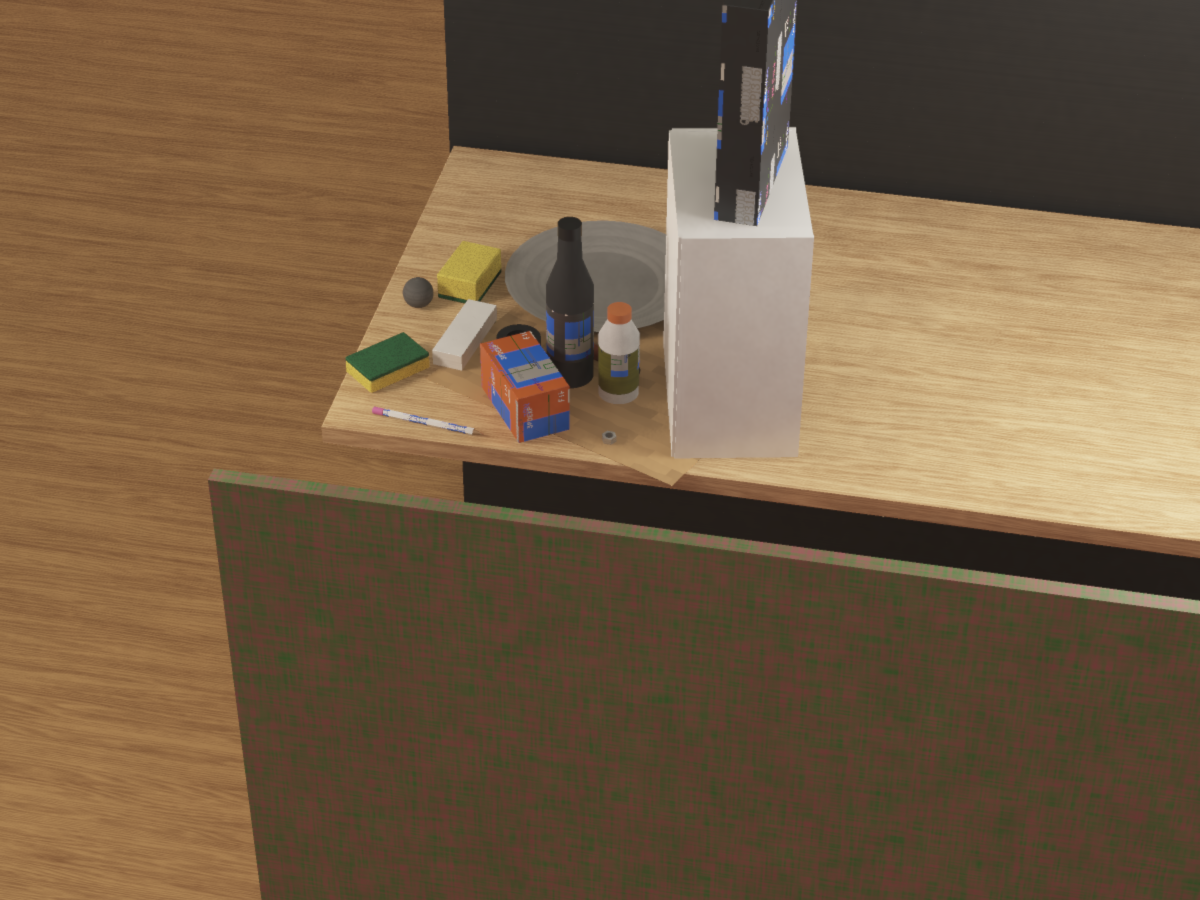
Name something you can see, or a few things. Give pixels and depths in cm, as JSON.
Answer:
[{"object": "ball", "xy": [418, 292], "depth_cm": 314.8}]

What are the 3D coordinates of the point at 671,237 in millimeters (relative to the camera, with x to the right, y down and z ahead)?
(86, -256, 2883)

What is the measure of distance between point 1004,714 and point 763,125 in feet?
2.302

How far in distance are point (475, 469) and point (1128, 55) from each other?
127.3 cm

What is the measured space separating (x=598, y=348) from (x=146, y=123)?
2171mm

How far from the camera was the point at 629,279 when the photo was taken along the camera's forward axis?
322.2 cm

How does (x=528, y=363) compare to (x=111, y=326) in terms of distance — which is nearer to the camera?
(x=528, y=363)

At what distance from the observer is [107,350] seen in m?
4.340

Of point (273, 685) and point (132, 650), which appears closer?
point (273, 685)

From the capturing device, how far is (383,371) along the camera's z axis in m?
3.027

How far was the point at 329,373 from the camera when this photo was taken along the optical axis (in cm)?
428.9

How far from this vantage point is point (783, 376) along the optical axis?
285.6 cm

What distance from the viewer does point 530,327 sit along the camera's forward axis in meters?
3.110

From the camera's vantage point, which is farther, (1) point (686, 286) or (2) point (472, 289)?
(2) point (472, 289)

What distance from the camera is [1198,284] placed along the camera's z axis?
3.228 meters

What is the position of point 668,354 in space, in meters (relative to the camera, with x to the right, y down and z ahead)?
(0.086, -0.119, 2.986)

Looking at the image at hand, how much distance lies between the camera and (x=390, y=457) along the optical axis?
4.103 metres

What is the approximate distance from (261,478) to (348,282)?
1.950 meters
